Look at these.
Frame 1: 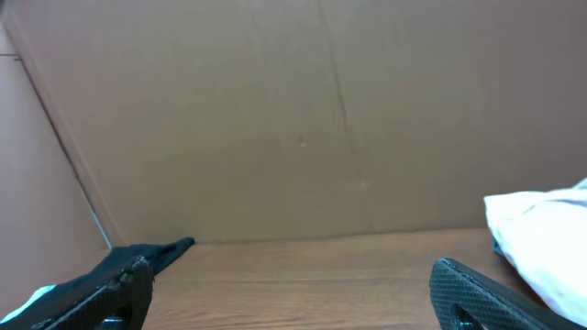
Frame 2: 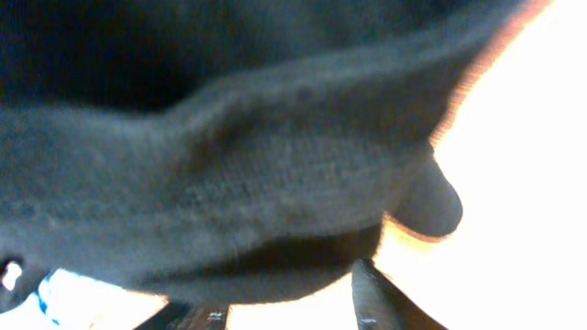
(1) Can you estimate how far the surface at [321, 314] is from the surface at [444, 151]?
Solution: distance from the surface at [444, 151] to the surface at [321, 314] is roughly 0.171 metres
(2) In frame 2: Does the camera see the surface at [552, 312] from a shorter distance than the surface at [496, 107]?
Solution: yep
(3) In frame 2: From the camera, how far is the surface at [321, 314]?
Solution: Seen from the camera, the surface at [321, 314] lies at a depth of 0.238 metres.
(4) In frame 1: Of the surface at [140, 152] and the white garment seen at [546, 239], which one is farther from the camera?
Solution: Out of the white garment seen at [546, 239] and the surface at [140, 152], the one further from the camera is the surface at [140, 152].
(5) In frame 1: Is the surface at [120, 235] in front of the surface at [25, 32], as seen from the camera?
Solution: nope
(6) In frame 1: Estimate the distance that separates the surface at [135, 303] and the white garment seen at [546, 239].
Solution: The segment joining the surface at [135, 303] and the white garment seen at [546, 239] has a length of 0.453 metres.
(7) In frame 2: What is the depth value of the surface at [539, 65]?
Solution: The camera is separated from the surface at [539, 65] by 0.255 metres.
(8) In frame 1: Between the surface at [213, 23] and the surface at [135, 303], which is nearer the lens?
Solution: Between the surface at [135, 303] and the surface at [213, 23], the one that comes first in depth is the surface at [135, 303].
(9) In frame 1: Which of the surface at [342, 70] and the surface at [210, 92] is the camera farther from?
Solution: Ranking the surface at [342, 70] and the surface at [210, 92] by depth, the farther comes out as the surface at [210, 92].
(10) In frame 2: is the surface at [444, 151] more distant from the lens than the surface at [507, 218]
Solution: yep
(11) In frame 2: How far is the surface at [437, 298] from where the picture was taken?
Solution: Measured from the camera, the surface at [437, 298] is 0.212 metres away.
